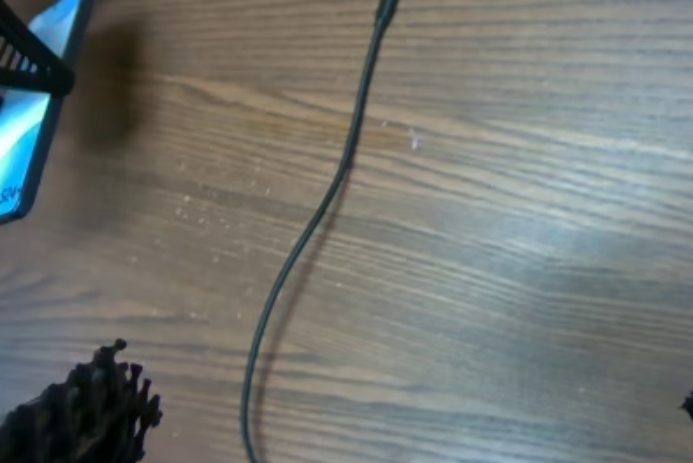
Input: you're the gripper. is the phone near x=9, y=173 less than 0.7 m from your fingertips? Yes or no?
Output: Yes.
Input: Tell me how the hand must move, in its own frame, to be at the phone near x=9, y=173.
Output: 0.243 m to the left; 0.057 m down; 0.226 m forward.
